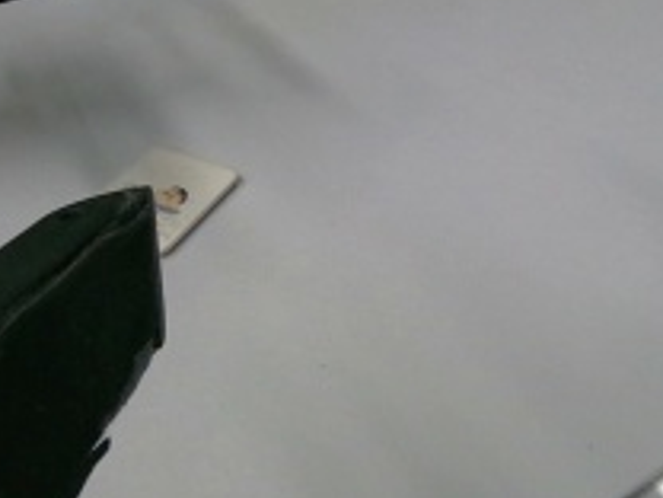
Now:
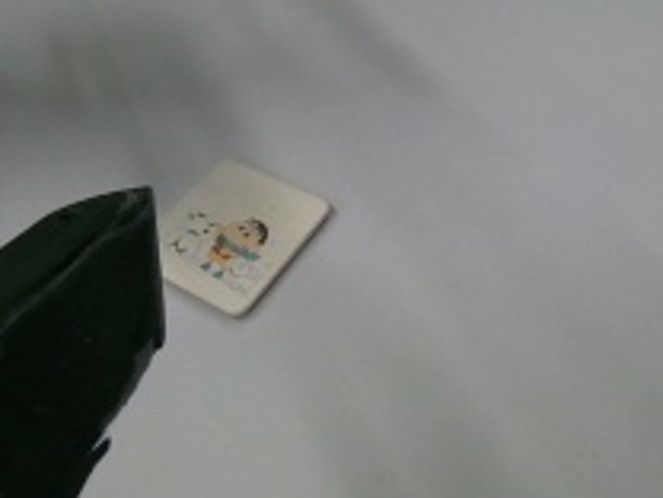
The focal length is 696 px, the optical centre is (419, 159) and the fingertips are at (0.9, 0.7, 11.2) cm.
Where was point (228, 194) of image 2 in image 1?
[156, 170]
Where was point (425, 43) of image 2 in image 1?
[326, 61]
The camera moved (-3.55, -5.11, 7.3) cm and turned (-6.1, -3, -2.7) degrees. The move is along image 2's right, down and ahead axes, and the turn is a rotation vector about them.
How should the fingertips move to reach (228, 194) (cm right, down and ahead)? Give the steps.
Match in image 1: (156, 170)
Lens distortion: small
Without the rotation = (156, 170) rotated by (6.1, 3, 2.7) degrees = (197, 85)
Disparity in y = 85 − 194 = -109 px
Pixels from centre = 85 − 159 = -74 px
Depth = (focal length × move down − pixels from centre × move ahead) ÷ disparity = (696 × (-5.11) − (-74) × 7.3) ÷ (-109) = (-3556.56 − (-540.2)) ÷ (-109) = -3016.36 ÷ (-109) = 27.7 cm
Right of the camera = (x − centre x) × depth ÷ focal length = (228 − 419) × 27.7 ÷ 696 = -7.6 cm
Down from the camera = (y − centre y) × depth ÷ focal length = (194 − 159) × 27.7 ÷ 696 = 1.4 cm
Offset = (right, down, depth) − fingertips = (-7.6, 1.4, 27.7) − (0.9, 0.7, 11.2) = (-8.5, 0.7, 16.5) cm
Between the fingers? no
